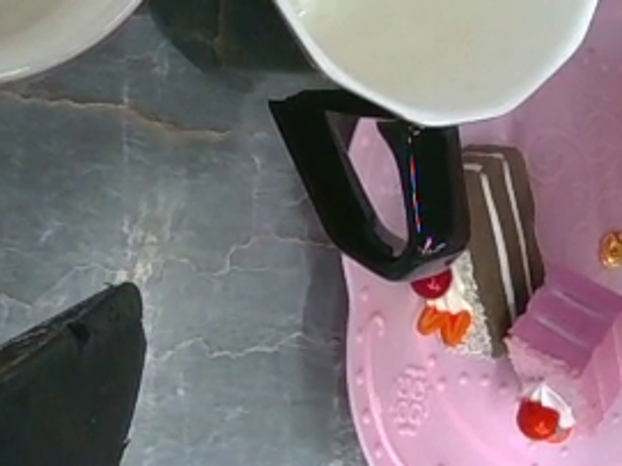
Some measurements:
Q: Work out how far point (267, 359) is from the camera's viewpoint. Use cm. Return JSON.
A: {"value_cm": 29.0}
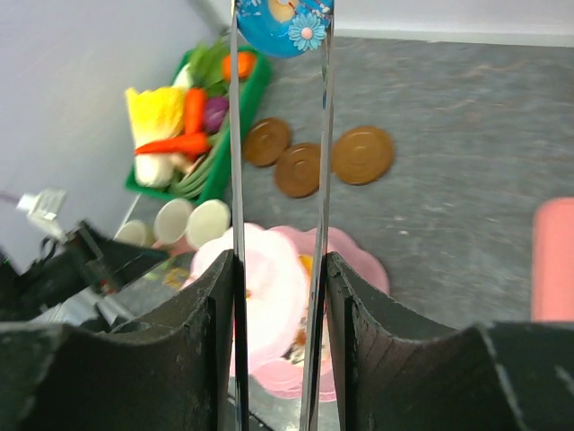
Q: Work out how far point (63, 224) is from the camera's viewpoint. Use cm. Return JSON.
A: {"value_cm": 79.0}
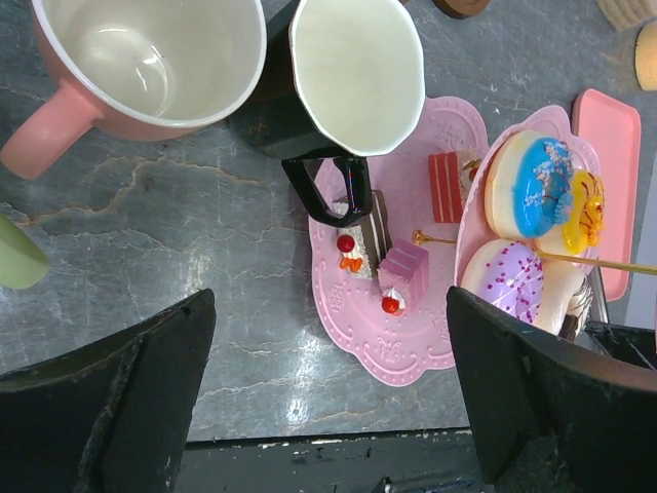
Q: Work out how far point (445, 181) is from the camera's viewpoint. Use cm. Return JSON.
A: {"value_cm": 36.4}
